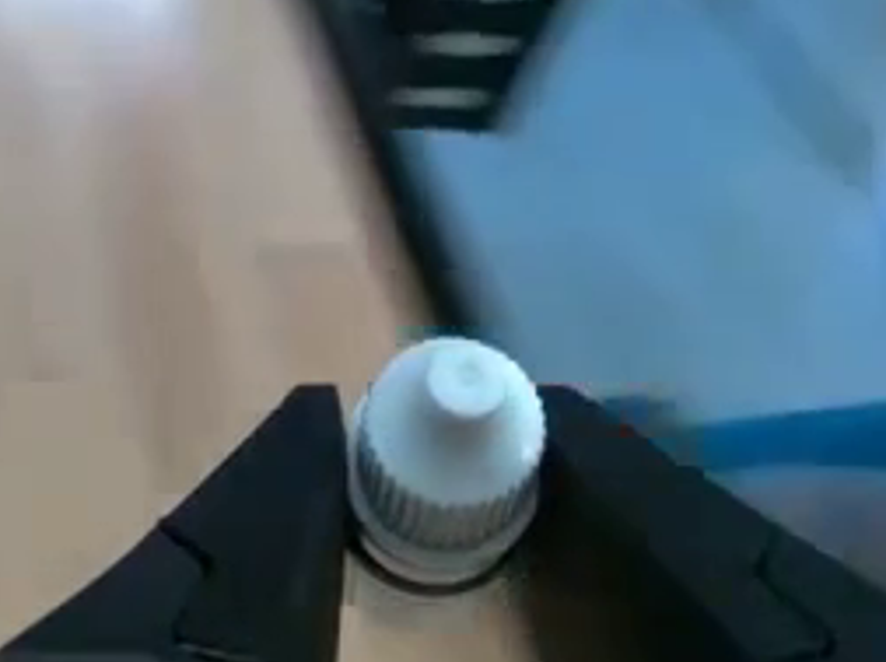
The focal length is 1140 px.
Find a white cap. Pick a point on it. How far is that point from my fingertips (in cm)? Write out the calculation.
Where the fingertips would meet: at (427, 438), depth ≈ 11.0 cm
White cap: at (443, 450), depth ≈ 8.6 cm
Forward = object depth − fingertip depth = 8.6 − 11.0 = -2.4 cm
Right of the fingertips ≈ -0.1 cm
Down from the fingertips ≈ -0.3 cm
Total distance = √(forward² + right² + down²) = √((-2.4)² + (-0.1)² + (-0.3)²) = 2.4 cm
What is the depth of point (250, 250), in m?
0.380
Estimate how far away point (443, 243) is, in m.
0.406
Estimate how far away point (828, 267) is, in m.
1.973
